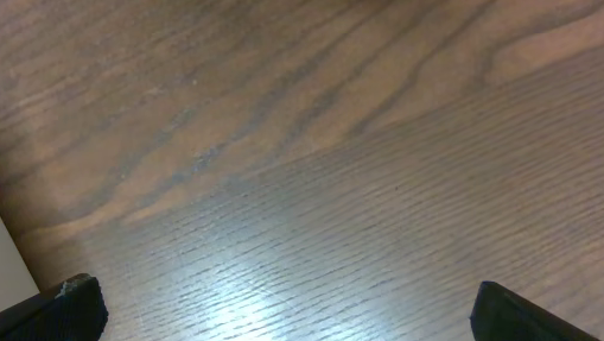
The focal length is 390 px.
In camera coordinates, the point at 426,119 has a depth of 21.4 centimetres.
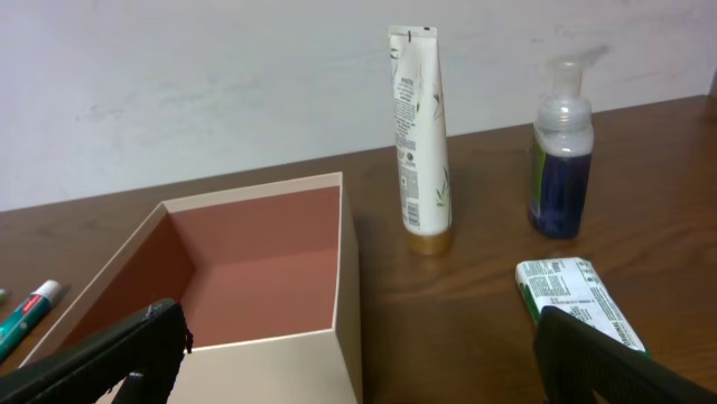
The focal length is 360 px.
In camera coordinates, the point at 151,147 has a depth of 60.8 centimetres.
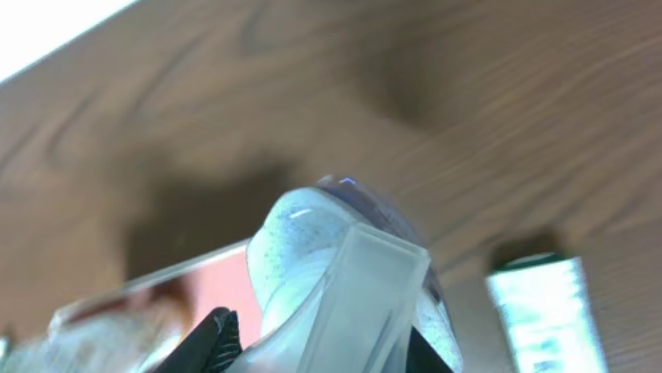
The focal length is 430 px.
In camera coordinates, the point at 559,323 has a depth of 31.6 centimetres.
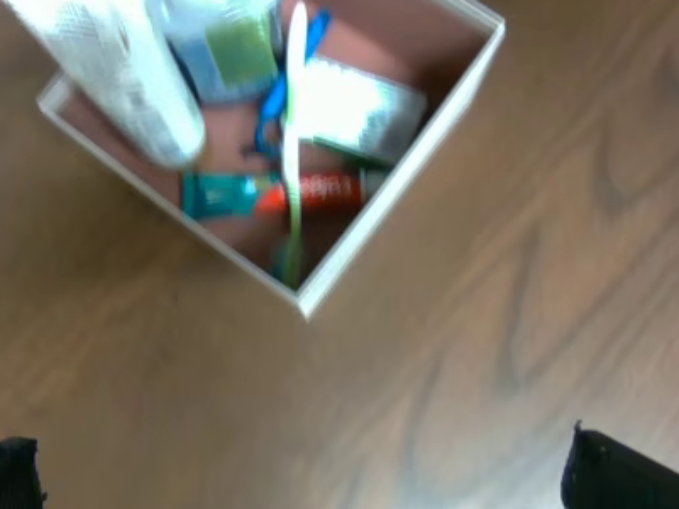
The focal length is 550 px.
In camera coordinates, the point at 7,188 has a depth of 38.7 centimetres.
